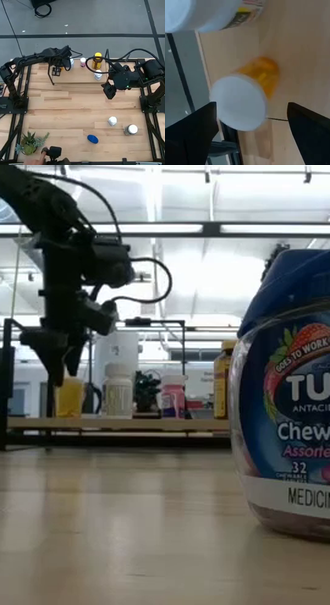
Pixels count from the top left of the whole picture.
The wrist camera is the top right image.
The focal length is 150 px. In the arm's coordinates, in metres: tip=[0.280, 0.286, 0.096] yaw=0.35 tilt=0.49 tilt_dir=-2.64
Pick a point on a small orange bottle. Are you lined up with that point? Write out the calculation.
Small orange bottle: pixel (247, 93)
Going straight down, the gripper lands at: (255, 109)
Offset right in the picture ≈ -0.002 m
Offset up in the picture ≈ 0.017 m
Picture right, in the arm's axes = (cos(yaw), sin(yaw)) = (cos(0.35), sin(0.35)) = (0.939, 0.343)
Picture up, in the arm's axes = (-sin(yaw), cos(yaw)) = (-0.343, 0.939)
Move = offset right × picture right + offset up × picture up = -0.002 × (0.939, 0.343) + 0.017 × (-0.343, 0.939) = (-0.008, 0.015) m
Target = tip + move = (0.280, 0.286) + (-0.008, 0.015) = (0.272, 0.301) m
Length of the move = √((-0.008)² + 0.015²) = 0.017 m
Lined up (within 0.02 m)? 0.017 < 0.02, so yes
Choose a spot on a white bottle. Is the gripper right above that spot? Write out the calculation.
White bottle: pixel (192, 11)
Going straight down, the gripper lands at: (255, 109)
Offset right in the picture ≈ -0.019 m
Offset up in the picture ≈ 0.065 m
Picture right, in the arm's axes = (cos(yaw), sin(yaw)) = (cos(0.35), sin(0.35)) = (0.939, 0.343)
Picture up, in the arm's axes = (-sin(yaw), cos(yaw)) = (-0.343, 0.939)
Move = offset right × picture right + offset up × picture up = -0.019 × (0.939, 0.343) + 0.065 × (-0.343, 0.939) = (-0.040, 0.055) m
Target = tip + move = (0.280, 0.286) + (-0.040, 0.055) = (0.240, 0.341) m
Length of the move = √((-0.040)² + 0.055²) = 0.068 m
Lined up (within 0.02 m)? 0.068 ≥ 0.02, so no
